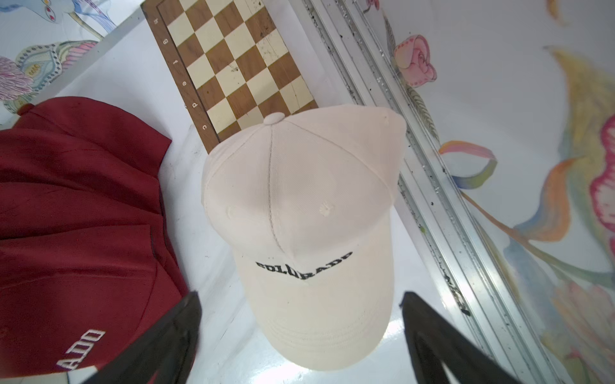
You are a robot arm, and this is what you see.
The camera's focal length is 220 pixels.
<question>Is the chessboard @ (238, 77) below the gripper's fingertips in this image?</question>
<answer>No</answer>
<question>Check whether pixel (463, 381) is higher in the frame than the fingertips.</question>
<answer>No</answer>
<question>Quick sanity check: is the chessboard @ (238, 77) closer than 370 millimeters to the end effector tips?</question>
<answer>Yes</answer>
